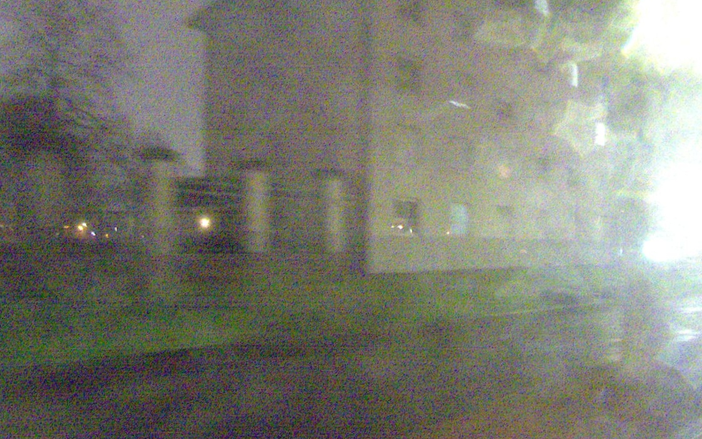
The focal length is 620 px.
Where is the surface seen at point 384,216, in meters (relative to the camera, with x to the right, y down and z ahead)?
(1.19, -0.09, 23.50)

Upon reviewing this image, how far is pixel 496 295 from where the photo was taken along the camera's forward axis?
15.4 meters

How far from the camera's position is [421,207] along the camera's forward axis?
25371 millimetres

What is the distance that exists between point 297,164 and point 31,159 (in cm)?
1288

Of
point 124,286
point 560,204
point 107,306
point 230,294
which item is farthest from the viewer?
point 560,204

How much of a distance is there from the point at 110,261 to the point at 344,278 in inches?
276

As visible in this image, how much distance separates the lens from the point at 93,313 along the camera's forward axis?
32.1 ft

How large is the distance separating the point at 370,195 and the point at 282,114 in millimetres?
5961

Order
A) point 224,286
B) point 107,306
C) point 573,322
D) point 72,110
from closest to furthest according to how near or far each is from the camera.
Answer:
point 107,306
point 573,322
point 224,286
point 72,110

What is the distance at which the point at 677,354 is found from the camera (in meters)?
8.43

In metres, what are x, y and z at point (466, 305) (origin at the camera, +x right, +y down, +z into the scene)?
(2.29, 1.69, 13.06)

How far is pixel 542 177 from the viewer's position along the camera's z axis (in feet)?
109

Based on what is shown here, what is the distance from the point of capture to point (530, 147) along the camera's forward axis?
1261 inches

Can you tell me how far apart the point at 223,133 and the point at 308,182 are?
20.8ft

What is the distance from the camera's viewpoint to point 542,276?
78.5 ft

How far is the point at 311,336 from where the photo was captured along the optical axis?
7.91 m

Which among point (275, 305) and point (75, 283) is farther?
point (75, 283)

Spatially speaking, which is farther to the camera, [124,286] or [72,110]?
[72,110]

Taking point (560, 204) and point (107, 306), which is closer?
point (107, 306)

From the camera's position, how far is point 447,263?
26.6 meters

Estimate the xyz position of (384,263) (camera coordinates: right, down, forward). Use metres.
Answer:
(1.18, 1.60, 23.48)

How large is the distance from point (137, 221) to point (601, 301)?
1198cm

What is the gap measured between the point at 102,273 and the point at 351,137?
456 inches
